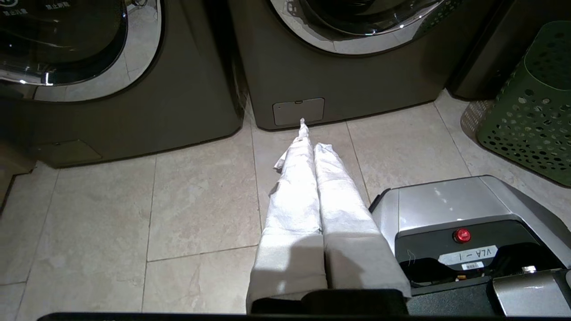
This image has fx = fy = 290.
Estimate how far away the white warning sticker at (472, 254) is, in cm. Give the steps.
Real span: about 11.5 cm
Opposite edges: (438, 261), (497, 250)
Apparent span = sqrt((497 - 438)^2 + (261 - 250)^2) = 60 px
Distance = focal length * real span / apparent span = 290 * 11.5 / 60 = 55.6 cm
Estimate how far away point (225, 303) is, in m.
0.790
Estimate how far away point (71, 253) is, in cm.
88.4
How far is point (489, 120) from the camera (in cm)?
87.3
